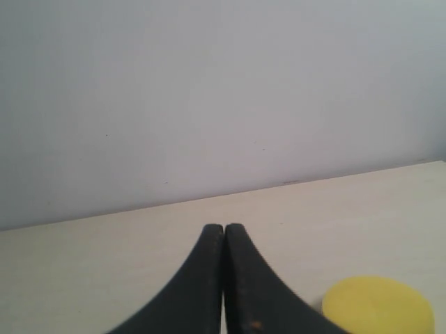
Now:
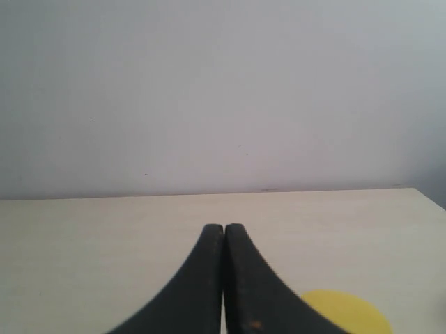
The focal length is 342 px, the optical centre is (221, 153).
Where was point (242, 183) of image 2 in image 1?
[262, 179]
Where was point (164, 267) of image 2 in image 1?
hidden
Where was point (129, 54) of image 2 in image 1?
[133, 68]
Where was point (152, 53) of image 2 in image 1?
[156, 63]
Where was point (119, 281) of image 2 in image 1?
[152, 290]
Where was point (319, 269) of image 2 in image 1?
[349, 256]
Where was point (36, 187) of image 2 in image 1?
[64, 209]
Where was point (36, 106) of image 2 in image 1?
[53, 132]
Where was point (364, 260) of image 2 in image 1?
[395, 241]
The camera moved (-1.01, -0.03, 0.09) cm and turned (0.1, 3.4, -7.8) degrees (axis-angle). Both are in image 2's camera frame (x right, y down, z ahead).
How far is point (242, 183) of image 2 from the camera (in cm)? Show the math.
Same point in image 1: (262, 179)
Lens distortion: small
Corrected for the turn = (262, 179) rotated by (-0.1, -3.4, 7.8) degrees = (238, 183)
Disparity in x = 238 − 242 = -4 px, too small to triangulate
Depth by eye ≈ 76.0 cm
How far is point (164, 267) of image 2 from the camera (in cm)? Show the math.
Same point in image 1: hidden, so can't triangulate
Depth by eye ≈ 50.2 cm
